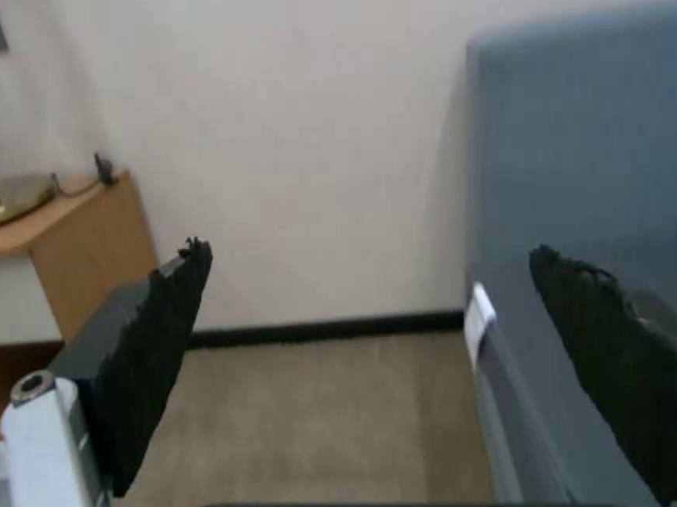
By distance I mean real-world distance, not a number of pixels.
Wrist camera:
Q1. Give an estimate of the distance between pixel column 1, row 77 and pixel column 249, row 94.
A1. 61.0 centimeters

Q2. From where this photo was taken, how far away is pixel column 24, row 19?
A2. 86.7 centimeters

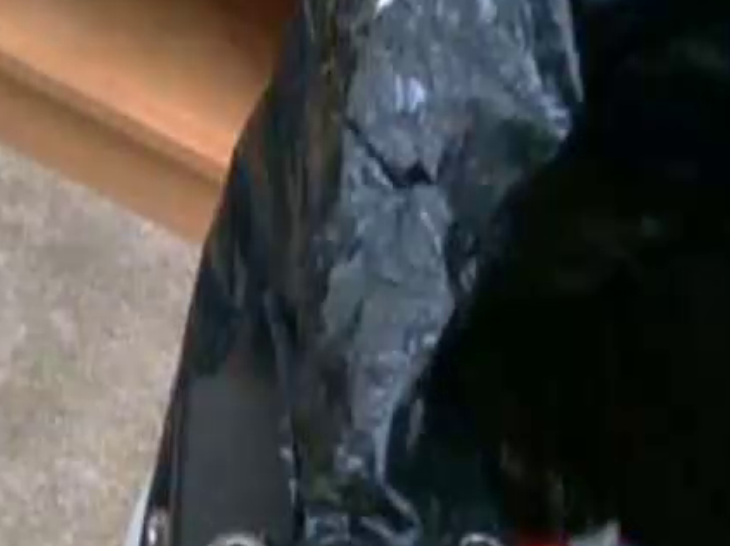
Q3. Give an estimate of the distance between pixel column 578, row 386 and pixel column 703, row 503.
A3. 4.3 centimeters

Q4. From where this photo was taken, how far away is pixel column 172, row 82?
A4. 67.1 centimeters

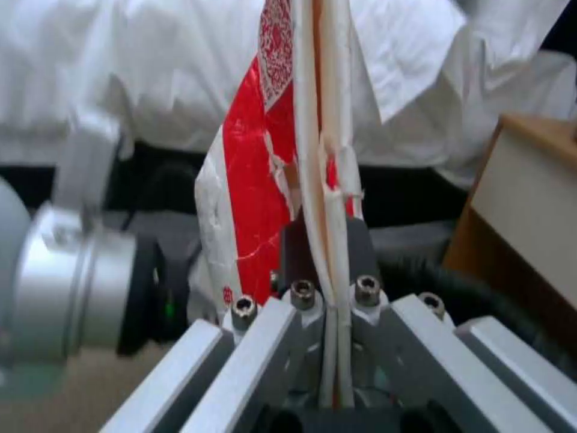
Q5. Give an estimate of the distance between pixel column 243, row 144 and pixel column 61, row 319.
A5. 13.3 centimeters

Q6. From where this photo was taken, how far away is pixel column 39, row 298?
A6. 16.7 centimeters

